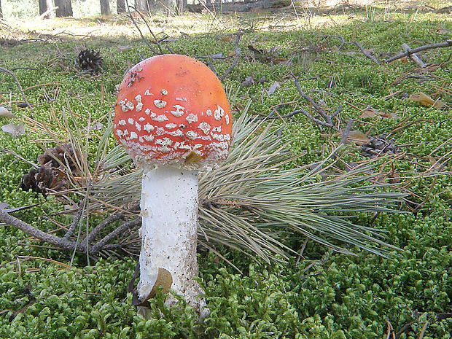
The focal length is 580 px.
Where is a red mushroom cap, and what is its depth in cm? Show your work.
Position in the image: (173, 114)
Edges: (122, 80), (227, 152)
Apparent size = √((227 − 122)² + (152 − 80)²) = 127 px
True size ≈ 7.0 cm
Depth = focal length × true size / apparent size = 580 × 7.0 / 127 = 32.0 cm
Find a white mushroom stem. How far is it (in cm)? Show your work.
Position in the image: (170, 232)
Edges: (167, 166), (173, 300)
Apparent size = √((173 − 167)² + (300 − 166)²) = 134 px
True size ≈ 8.0 cm
Depth = focal length × true size / apparent size = 580 × 8.0 / 134 = 34.6 cm
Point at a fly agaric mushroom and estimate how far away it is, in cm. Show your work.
Position in the image: (170, 162)
Edges: (170, 302), (173, 55)
Apparent size = √((173 − 170)² + (302 − 55)²) = 247 px
True size ≈ 14.0 cm
Depth = focal length × true size / apparent size = 580 × 14.0 / 247 = 32.9 cm
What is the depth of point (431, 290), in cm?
34.8
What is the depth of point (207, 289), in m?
0.348
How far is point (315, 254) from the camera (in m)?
0.395
